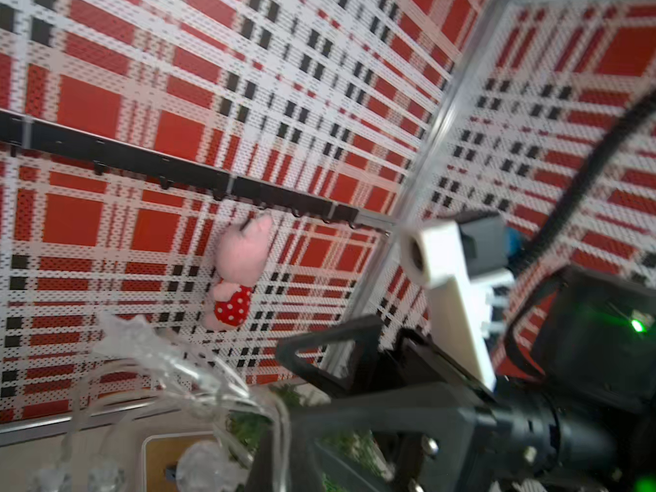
**how much deeper in the frame is pixel [131, 255] than pixel [584, 419]
(Unit: m) Reply in plain English.**
About 0.293 metres.

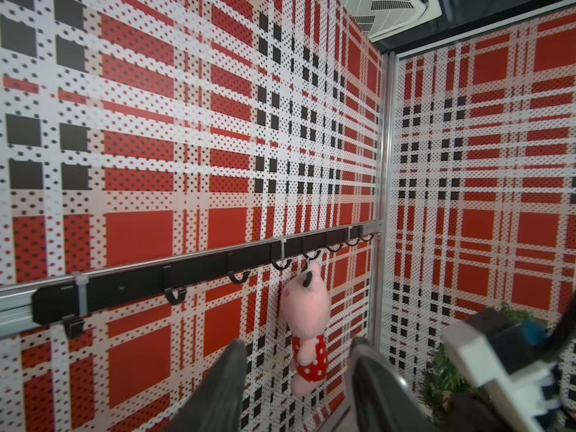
**how much deeper in the frame is pixel [484, 296] than pixel [275, 210]
(Unit: m) Reply in plain English.**
About 0.186 metres.

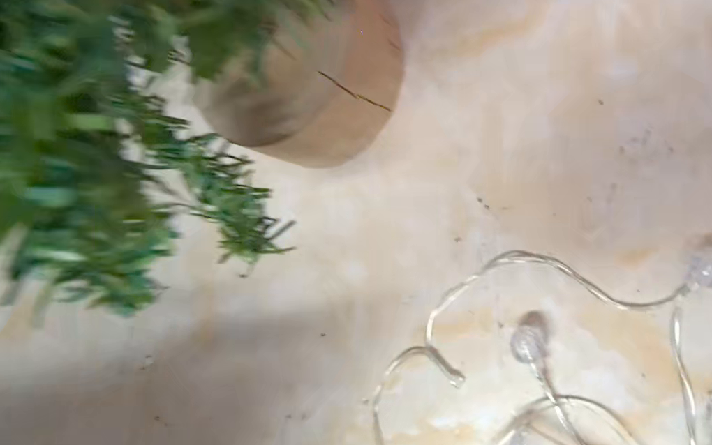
**how much deeper in the frame is pixel [340, 406] than pixel [488, 274]
(Unit: m) Reply in plain English.**
About 0.041 metres.

